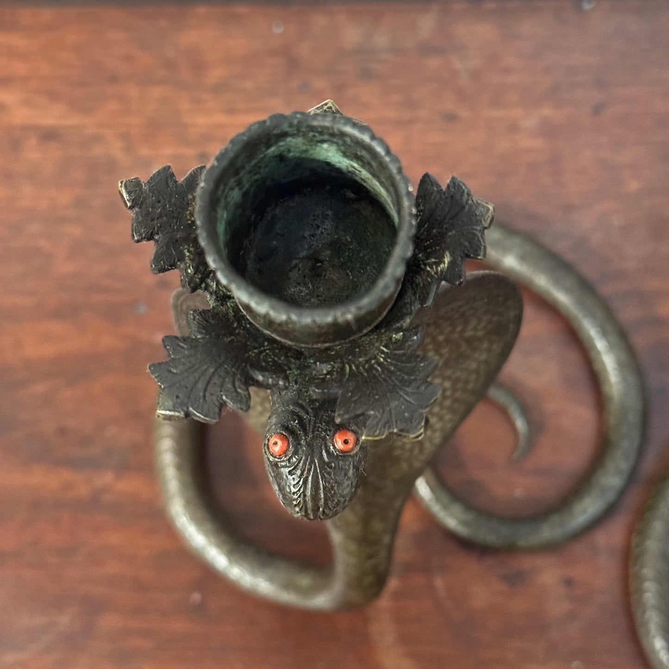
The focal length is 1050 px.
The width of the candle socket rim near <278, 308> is 0.03 metres.
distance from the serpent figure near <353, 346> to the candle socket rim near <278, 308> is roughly 0.02 metres
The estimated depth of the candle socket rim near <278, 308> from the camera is 0.13 metres.
